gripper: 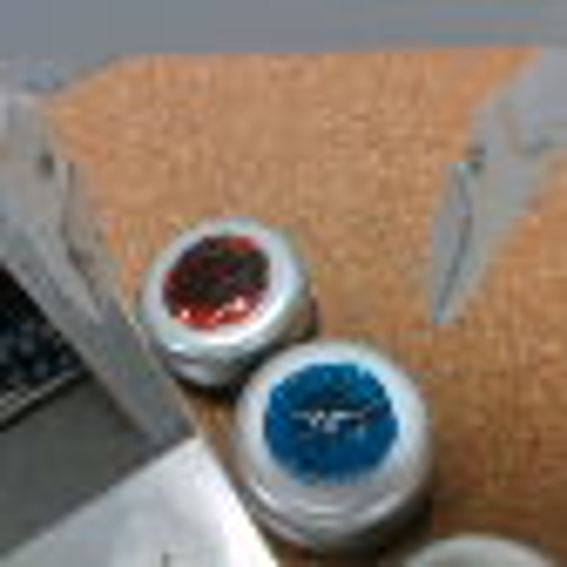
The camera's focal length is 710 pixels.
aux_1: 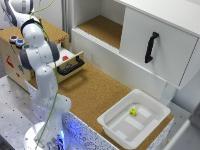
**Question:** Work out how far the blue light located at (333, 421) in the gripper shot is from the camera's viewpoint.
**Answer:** 8.8 inches

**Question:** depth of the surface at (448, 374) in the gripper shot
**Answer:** 11.0 inches

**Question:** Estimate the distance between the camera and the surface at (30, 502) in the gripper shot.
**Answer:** 51.9 inches

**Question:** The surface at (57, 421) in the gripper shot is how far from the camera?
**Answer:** 55.1 inches

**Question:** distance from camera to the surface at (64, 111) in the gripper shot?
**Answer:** 16.2 inches

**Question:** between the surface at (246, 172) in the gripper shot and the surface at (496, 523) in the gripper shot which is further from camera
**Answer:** the surface at (246, 172) in the gripper shot

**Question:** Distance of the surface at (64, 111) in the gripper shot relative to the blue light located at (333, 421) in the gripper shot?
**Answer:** 10.9 inches

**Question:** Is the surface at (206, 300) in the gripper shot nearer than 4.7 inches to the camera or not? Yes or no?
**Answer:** no

